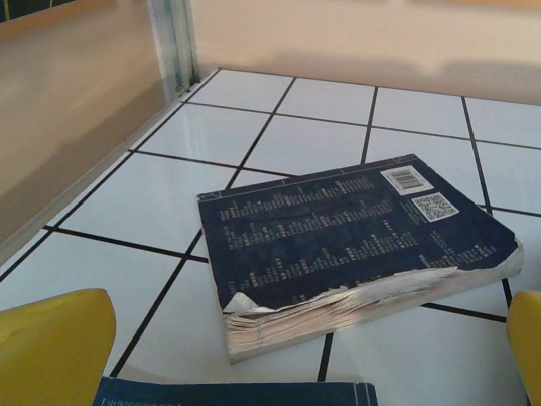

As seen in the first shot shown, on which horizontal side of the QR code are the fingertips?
left
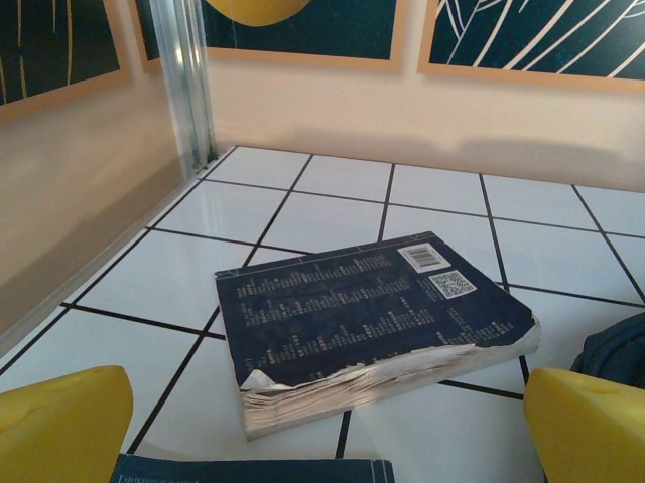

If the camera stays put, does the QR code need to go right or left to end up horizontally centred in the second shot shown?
left
